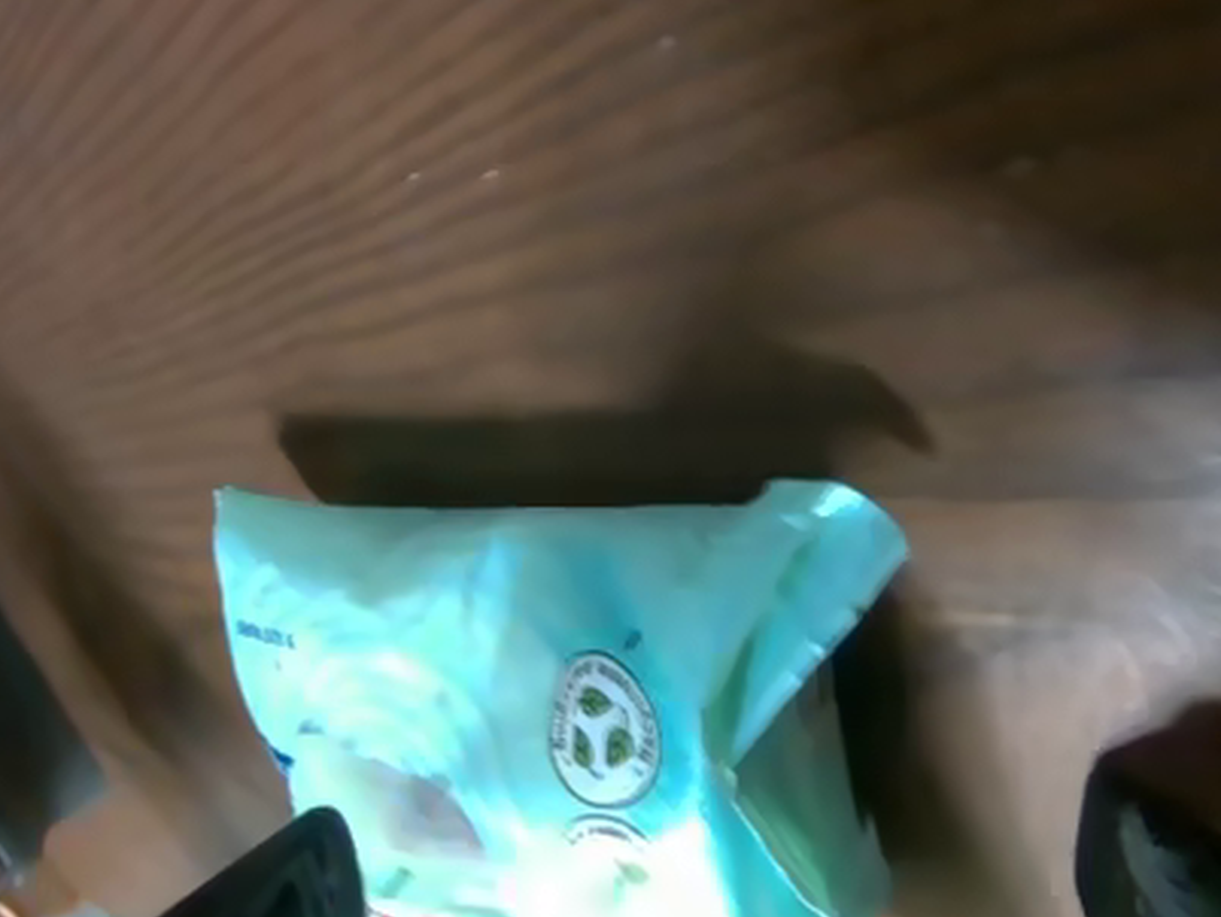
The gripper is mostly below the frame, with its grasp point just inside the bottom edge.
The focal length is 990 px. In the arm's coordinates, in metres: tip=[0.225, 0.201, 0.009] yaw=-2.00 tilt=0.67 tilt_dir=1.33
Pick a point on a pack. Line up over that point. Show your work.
Pack: at (560, 733)
Going straight down, the gripper lands at: (699, 876)
Error right in the image ≈ -0.018 m
Error up in the image ≈ 0.010 m
Image right, in the arm's axes = (cos(yaw), sin(yaw)) = (cos(-2.00), sin(-2.00)) = (-0.416, -0.909)
Image up, in the arm's axes = (-sin(yaw), cos(yaw)) = (0.909, -0.416)
Move = error right · image right + error up · image up = -0.018 · (-0.416, -0.909) + 0.010 · (0.909, -0.416) = (0.017, 0.012) m
Goal = tip + move = (0.225, 0.201) + (0.017, 0.012) = (0.242, 0.213) m
Length of the move = √(0.017² + 0.012²) = 0.021 m
Lined up before moving (within 0.02 m)? 0.021 ≥ 0.02, so no
